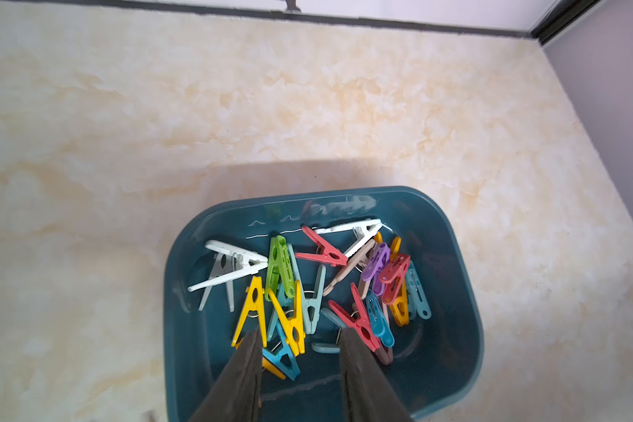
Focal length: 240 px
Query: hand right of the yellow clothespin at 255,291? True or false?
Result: True
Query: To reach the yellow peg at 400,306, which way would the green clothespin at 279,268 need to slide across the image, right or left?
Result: right
